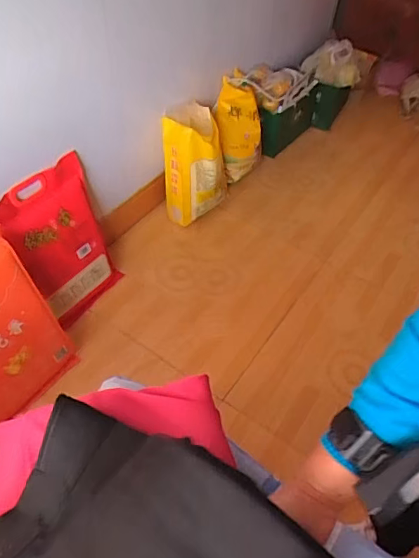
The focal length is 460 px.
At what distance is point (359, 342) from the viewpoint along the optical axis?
4.290 ft

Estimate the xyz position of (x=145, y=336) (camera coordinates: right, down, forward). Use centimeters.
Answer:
(-17.7, 16.0, 128.7)

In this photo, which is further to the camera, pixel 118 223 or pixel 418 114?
pixel 418 114

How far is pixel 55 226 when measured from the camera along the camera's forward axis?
3.803ft

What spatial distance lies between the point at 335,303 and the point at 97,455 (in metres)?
1.02

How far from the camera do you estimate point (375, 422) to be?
41.0 cm

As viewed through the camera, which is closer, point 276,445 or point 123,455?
point 123,455

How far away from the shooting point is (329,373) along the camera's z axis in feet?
4.14

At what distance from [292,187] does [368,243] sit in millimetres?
335

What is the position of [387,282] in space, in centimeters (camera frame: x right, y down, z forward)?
(55.5, 1.2, 142.8)

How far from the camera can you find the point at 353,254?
151.6 centimetres

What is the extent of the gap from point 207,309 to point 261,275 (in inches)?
8.63

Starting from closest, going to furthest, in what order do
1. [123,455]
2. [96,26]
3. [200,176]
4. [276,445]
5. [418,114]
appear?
[123,455], [96,26], [276,445], [200,176], [418,114]

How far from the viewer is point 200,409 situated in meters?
0.57

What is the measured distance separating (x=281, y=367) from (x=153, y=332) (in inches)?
14.55

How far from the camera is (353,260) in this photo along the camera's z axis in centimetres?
150.0

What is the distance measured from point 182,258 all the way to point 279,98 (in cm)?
67.2

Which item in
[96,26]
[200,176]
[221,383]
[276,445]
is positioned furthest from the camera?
[200,176]

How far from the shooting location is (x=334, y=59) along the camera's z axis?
1614 mm

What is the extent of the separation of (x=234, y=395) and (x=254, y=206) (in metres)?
0.68

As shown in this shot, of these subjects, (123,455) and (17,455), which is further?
(17,455)

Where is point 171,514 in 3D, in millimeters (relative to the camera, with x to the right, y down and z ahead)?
(-27, 172, 339)

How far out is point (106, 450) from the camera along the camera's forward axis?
516mm
